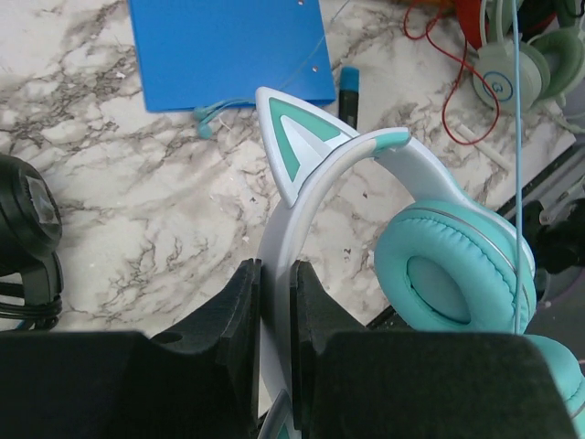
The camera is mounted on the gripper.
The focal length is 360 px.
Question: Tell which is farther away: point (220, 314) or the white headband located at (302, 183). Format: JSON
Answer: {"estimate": "white headband located at (302, 183)"}

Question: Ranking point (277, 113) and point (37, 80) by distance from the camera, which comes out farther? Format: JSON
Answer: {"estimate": "point (37, 80)"}

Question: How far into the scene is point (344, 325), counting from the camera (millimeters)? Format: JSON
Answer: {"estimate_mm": 82}

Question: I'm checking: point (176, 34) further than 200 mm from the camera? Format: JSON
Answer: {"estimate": true}

